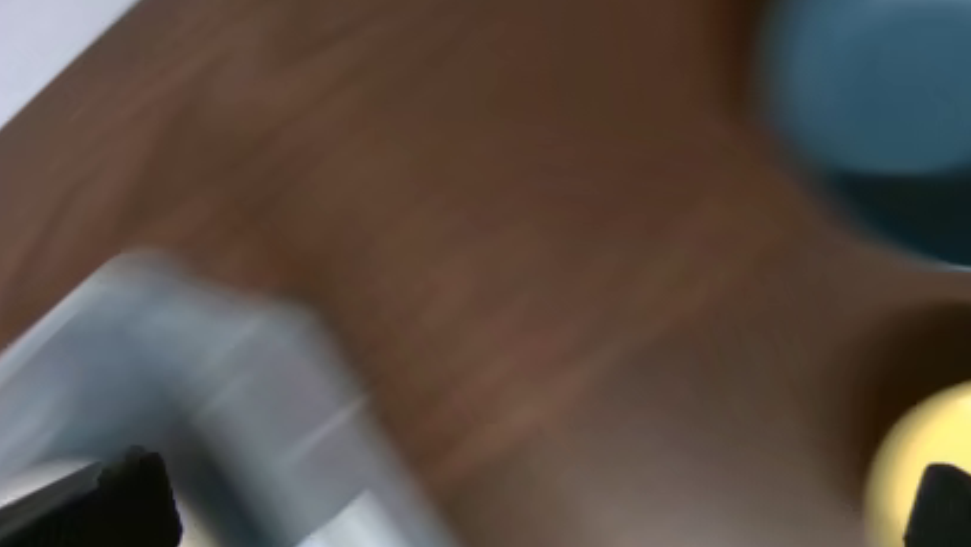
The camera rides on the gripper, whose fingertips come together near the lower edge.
[request] Could you work out how far sideways the hand needs to shift to line up with the dark blue bowl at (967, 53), in inches?
[reply] Something like 8.4 in right.
[request] Along the tool's pointing axis, how far past the tip is the dark blue bowl, in inches?
[reply] The dark blue bowl is 12.2 in ahead.
